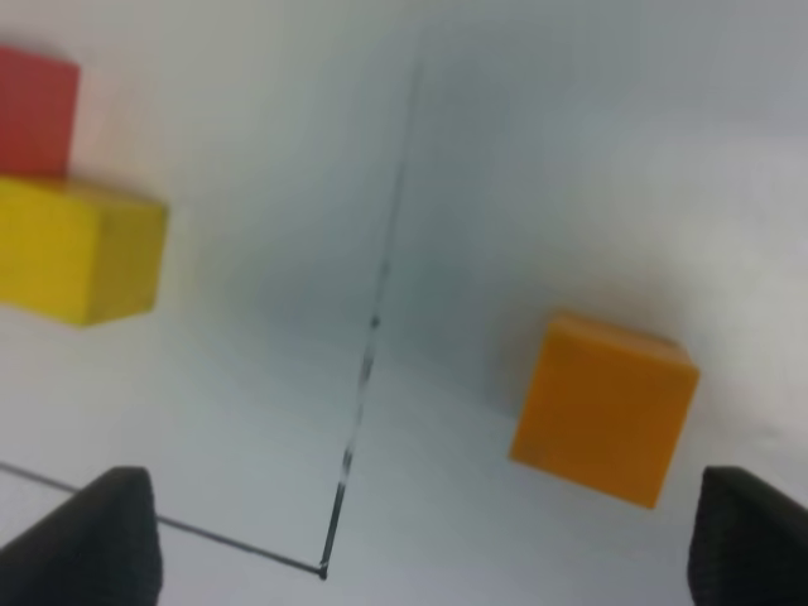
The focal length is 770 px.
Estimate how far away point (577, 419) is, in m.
0.21
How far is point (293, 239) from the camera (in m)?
0.26
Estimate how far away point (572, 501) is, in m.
0.25
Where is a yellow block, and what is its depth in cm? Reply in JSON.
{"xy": [80, 243], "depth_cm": 24.2}
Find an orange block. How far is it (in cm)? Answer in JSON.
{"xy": [612, 388], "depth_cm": 20.3}
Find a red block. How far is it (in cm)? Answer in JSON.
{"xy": [38, 85], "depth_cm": 26.0}
